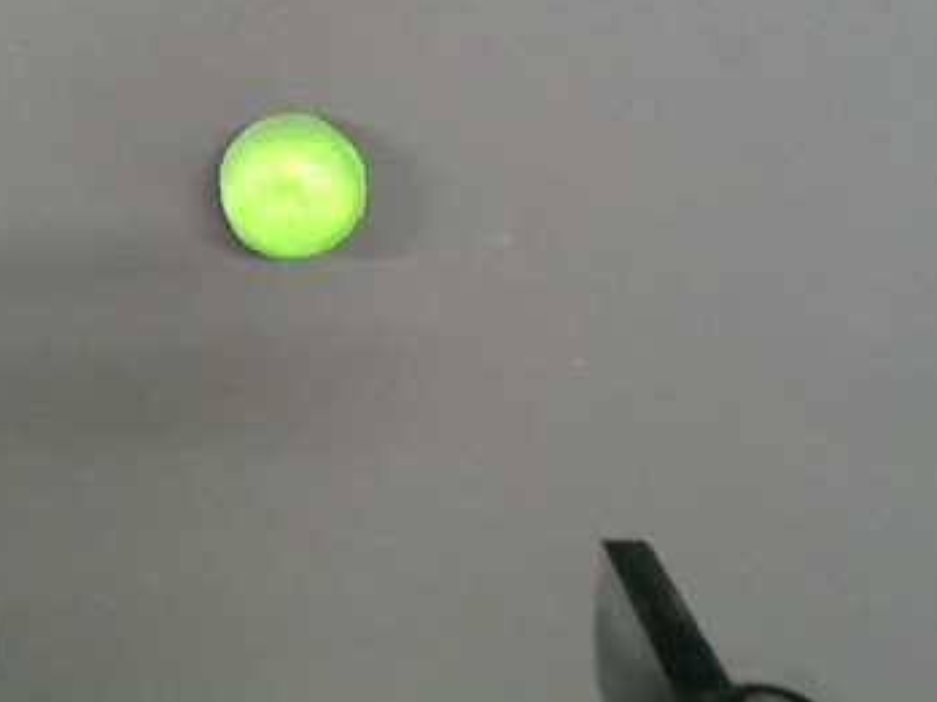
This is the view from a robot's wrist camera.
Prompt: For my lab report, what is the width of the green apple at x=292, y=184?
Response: Something like 7.4 cm.

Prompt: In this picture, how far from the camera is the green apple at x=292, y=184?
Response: Maybe 50.3 cm.

